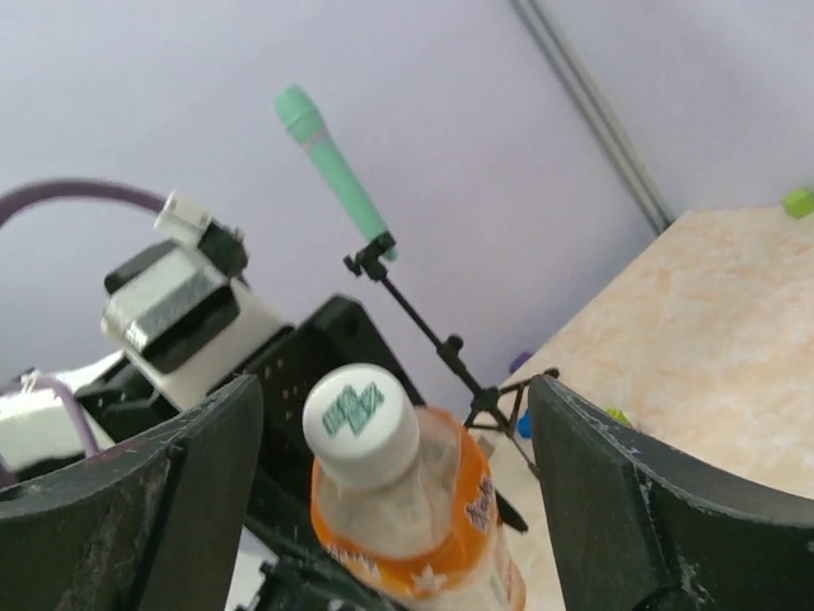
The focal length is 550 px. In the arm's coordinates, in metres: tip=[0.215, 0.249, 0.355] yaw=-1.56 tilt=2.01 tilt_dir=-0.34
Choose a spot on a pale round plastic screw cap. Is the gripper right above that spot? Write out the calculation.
Pale round plastic screw cap: pixel (360, 420)
Where the gripper would land: (396, 385)
Error right in the picture ≈ -0.012 m
Error up in the picture ≈ -0.006 m
Picture right, in the arm's axes = (cos(yaw), sin(yaw)) = (cos(-1.56), sin(-1.56)) = (0.011, -1.000)
Picture up, in the arm's axes = (-sin(yaw), cos(yaw)) = (1.000, 0.011)
Move = error right × picture right + error up × picture up = -0.012 × (0.011, -1.000) + (-0.006) × (1.000, 0.011) = (-0.006, 0.012) m
Target = tip + move = (0.215, 0.249) + (-0.006, 0.012) = (0.209, 0.261) m
Distance to move = √((-0.006)² + 0.012²) = 0.013 m
Lined up (within 0.02 m)? 0.013 < 0.02, so yes
